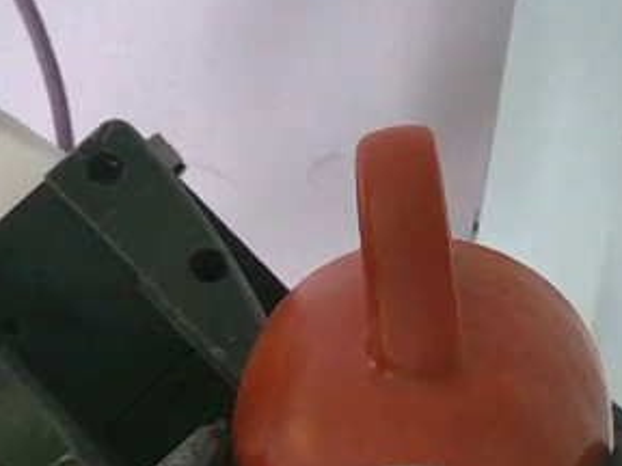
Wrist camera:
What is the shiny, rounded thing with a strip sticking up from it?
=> It looks like an orange-red mug, with its handle pointing up.
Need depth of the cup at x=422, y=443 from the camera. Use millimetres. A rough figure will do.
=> 113 mm
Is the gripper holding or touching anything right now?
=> It seems to be at least touching the rounded object in front of it, though the contact point is mostly out of view.
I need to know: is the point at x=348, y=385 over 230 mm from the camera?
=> nope
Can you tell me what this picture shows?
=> A close-up from a robot's camera shows an orange-red mug with its handle upward, beside a dark mechanical part with round holes, against pale surfaces.
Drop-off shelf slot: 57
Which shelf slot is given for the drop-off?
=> Slot 57
